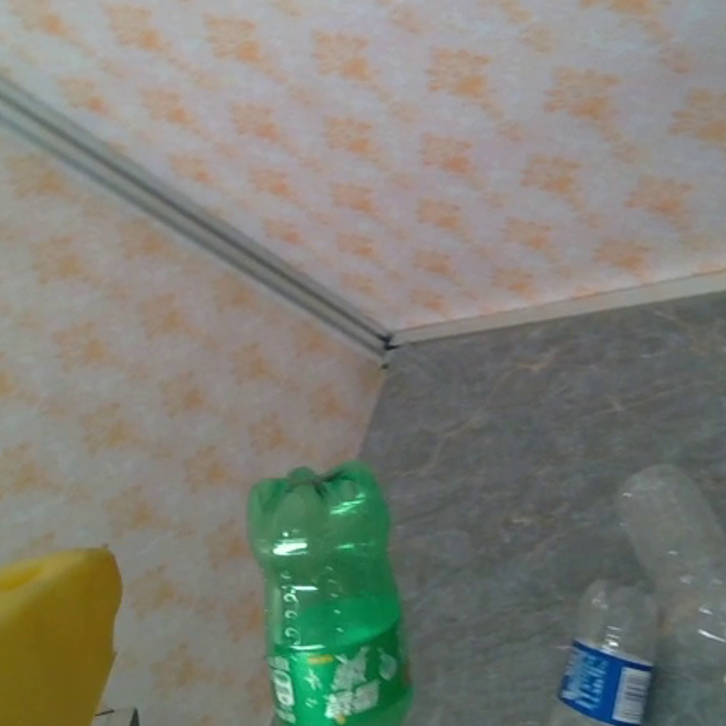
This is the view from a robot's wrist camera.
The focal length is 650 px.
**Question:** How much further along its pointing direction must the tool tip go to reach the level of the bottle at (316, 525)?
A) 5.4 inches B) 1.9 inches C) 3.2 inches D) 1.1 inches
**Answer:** A)

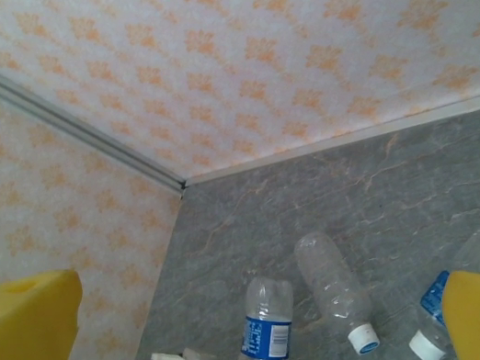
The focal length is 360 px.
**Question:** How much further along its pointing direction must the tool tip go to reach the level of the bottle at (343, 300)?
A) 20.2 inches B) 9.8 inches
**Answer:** B)

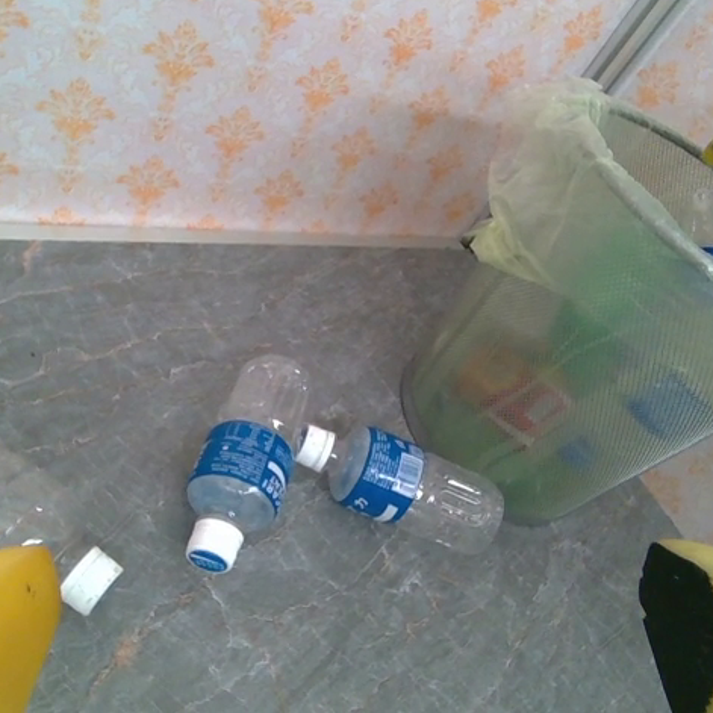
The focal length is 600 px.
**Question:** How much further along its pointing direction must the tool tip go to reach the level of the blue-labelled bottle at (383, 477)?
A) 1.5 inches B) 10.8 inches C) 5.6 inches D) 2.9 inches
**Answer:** B)

